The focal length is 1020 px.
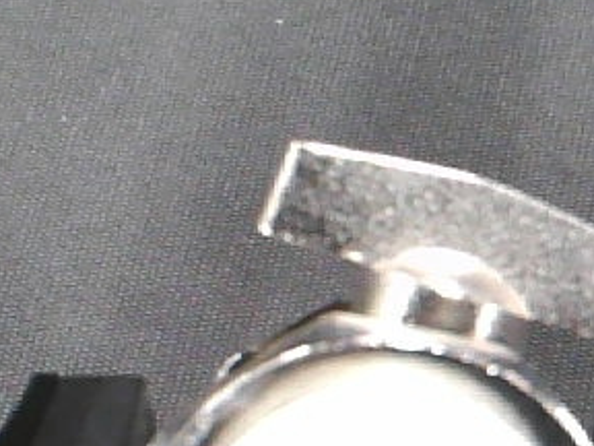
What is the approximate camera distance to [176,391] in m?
0.31

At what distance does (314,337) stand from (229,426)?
14 mm

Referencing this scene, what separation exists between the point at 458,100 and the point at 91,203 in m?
0.12

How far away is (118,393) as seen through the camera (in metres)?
0.11

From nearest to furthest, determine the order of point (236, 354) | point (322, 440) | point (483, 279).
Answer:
1. point (322, 440)
2. point (483, 279)
3. point (236, 354)

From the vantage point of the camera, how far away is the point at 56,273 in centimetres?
31.8

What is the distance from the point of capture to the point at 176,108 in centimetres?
32.6

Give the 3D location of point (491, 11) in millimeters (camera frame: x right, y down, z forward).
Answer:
(63, -69, 327)

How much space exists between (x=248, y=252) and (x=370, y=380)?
8.41 inches

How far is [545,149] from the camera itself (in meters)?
0.32

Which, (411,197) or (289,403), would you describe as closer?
(289,403)

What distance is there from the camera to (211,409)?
108 mm

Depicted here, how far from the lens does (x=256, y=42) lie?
1.079 ft

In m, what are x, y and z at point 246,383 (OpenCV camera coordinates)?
(-0.005, 0.017, 0.108)

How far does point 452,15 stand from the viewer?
1.074 feet

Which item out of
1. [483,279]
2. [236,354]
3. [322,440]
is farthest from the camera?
[236,354]

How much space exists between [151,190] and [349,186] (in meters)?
0.20

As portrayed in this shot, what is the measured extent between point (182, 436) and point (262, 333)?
0.20 m

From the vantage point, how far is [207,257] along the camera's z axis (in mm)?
316

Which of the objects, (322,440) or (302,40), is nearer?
(322,440)

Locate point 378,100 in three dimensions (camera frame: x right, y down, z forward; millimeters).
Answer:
(26, -39, 323)

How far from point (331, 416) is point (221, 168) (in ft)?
0.74

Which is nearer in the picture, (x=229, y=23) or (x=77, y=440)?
(x=77, y=440)
